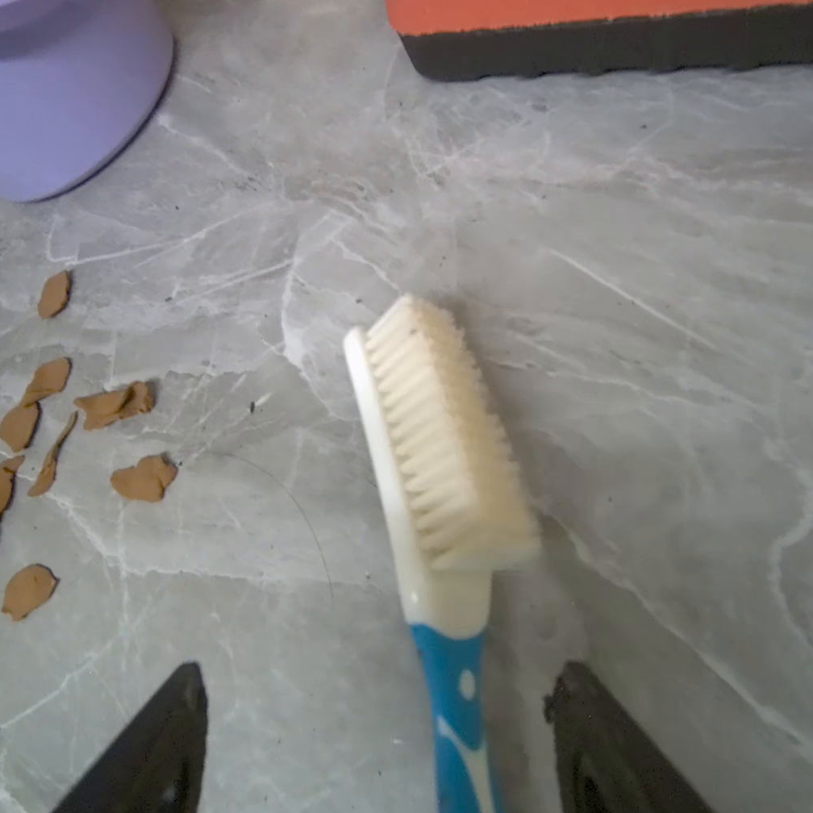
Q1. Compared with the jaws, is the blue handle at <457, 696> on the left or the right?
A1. Right

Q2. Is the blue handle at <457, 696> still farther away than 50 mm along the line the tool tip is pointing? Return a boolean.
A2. False

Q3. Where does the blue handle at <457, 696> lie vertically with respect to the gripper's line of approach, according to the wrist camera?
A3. Down by 35 mm

